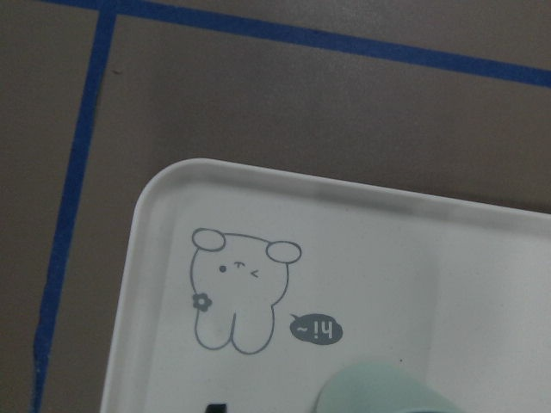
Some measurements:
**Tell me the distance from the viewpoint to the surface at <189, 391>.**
Seen from the camera, the surface at <189, 391> lies at a depth of 213 mm.

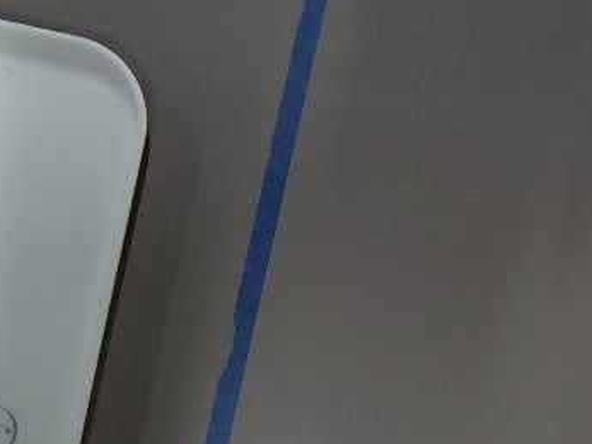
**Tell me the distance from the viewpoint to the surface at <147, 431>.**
Seen from the camera, the surface at <147, 431> lies at a depth of 346 mm.

